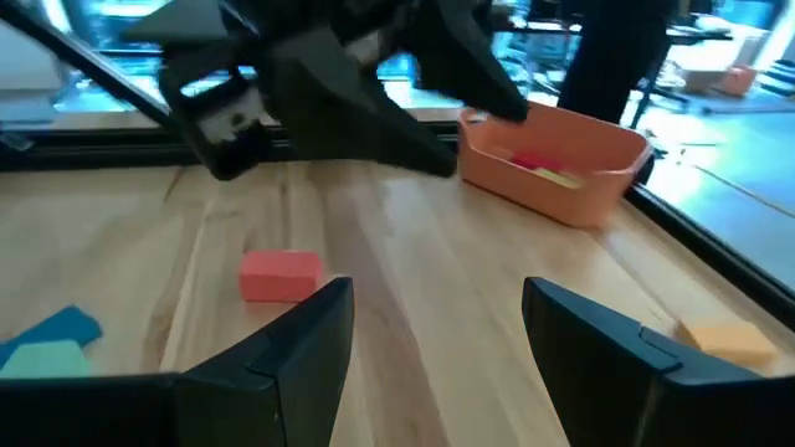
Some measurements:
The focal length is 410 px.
If a scanner moves across this frame left to right, which of the green block near (54, 359) or the red block near (280, 275) gets scanned earlier?
A: the red block B: the green block
B
Trimming a strip off just one side edge, which side, right or left, would you crop to cut out the red block near (280, 275) but keep the green block near (54, 359)?
A: right B: left
A
In standard image coordinates, where y grows downward, which of the red block near (280, 275) or the green block near (54, 359) has the larger y value?
A: the red block B: the green block
B
Taking the top-left corner as the origin, which would have the maximum y pixel coordinate, the green block near (54, 359) or the red block near (280, 275)?
A: the red block B: the green block
B
